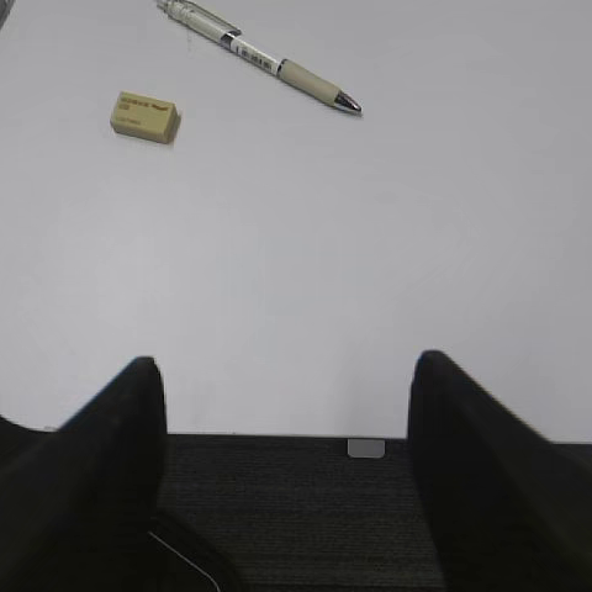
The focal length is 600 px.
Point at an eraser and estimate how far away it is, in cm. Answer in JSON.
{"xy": [144, 117], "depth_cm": 34.1}
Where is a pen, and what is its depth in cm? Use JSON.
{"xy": [258, 58], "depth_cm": 36.0}
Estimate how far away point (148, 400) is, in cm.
10.5
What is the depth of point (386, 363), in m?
0.313
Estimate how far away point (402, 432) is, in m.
0.302
